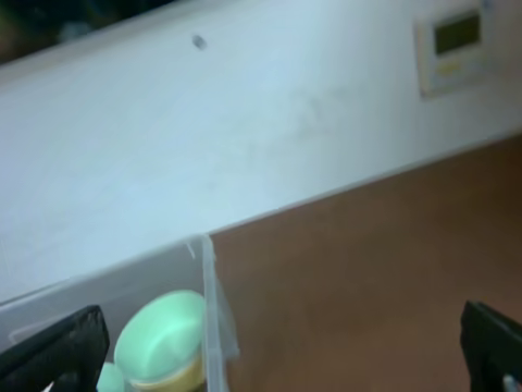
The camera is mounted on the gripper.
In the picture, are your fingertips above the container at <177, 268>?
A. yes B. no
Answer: B
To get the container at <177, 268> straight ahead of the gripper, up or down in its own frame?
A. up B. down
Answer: B
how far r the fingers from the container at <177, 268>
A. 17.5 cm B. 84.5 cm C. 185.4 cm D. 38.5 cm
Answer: D
